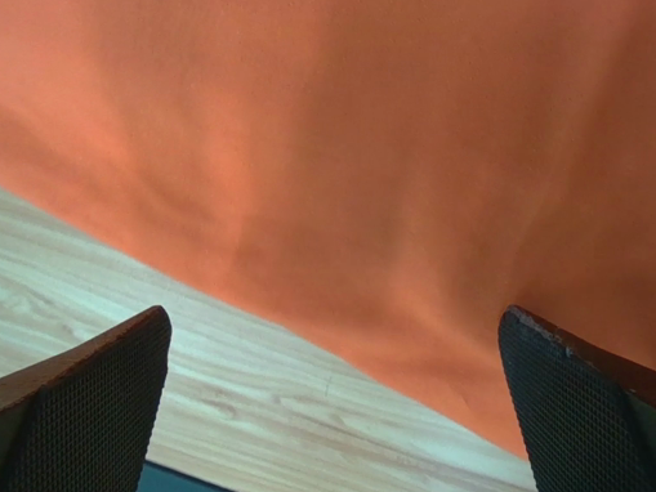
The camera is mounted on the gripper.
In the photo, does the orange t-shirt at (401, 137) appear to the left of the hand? nope
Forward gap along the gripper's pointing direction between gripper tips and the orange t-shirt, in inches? 1.1in
